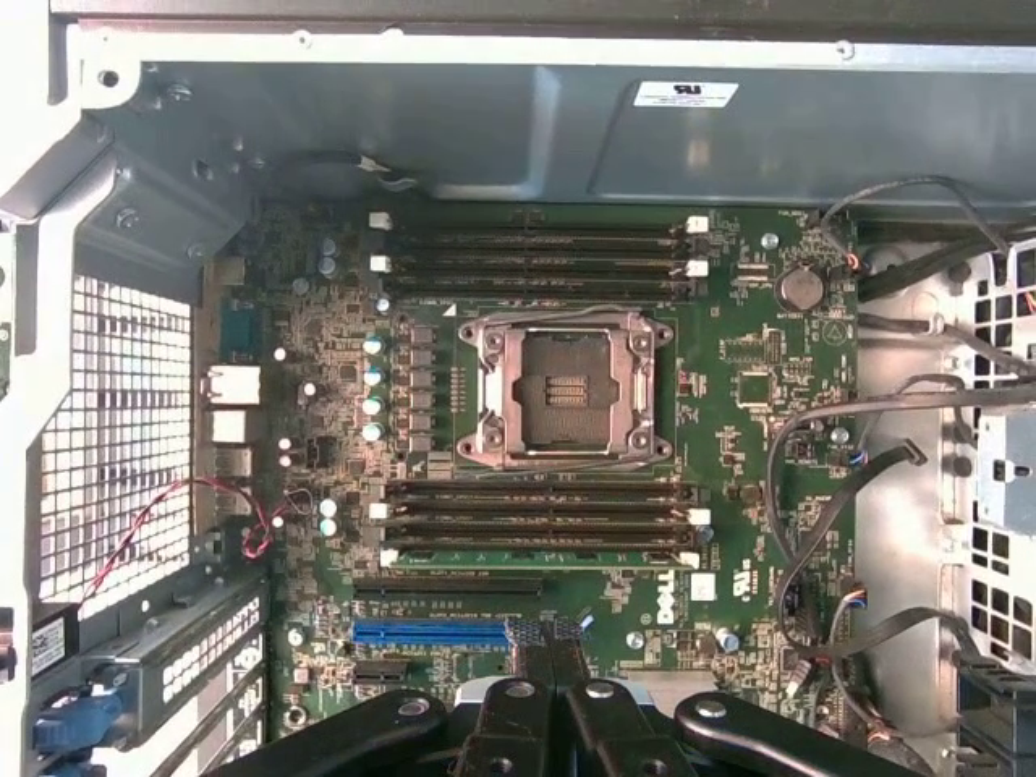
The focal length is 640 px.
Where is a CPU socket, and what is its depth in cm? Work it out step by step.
Position in the image: (567, 379)
Opposite edges: (479, 388), (653, 388)
Apparent size = 653 - 479 = 174 px
Physical size ~ 8.3 cm
Depth = focal length * physical size / apparent size = 640 * 8.3 / 174 = 30.5 cm
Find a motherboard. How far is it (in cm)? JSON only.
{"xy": [526, 403], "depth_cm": 30.9}
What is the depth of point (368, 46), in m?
0.162
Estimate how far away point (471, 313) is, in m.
0.313
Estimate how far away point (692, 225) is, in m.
0.296
